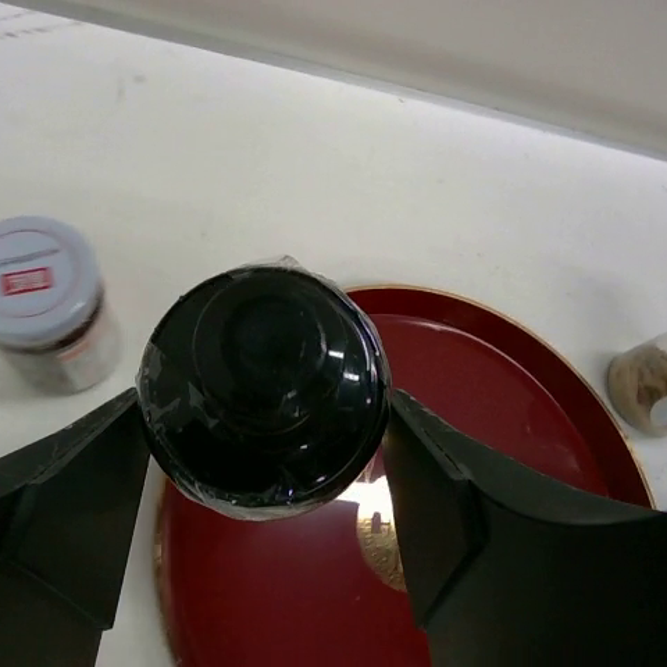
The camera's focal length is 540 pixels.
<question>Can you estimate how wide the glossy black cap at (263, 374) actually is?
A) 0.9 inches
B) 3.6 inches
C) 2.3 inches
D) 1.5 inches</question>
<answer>C)</answer>
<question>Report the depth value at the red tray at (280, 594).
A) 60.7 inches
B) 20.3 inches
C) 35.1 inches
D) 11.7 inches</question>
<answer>D)</answer>
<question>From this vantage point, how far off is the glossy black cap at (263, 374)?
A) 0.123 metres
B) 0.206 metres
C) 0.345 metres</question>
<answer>A)</answer>
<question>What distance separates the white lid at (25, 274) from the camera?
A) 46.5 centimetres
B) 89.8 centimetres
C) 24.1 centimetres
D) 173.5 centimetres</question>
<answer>C)</answer>
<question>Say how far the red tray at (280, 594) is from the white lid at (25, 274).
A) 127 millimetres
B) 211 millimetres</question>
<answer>B)</answer>
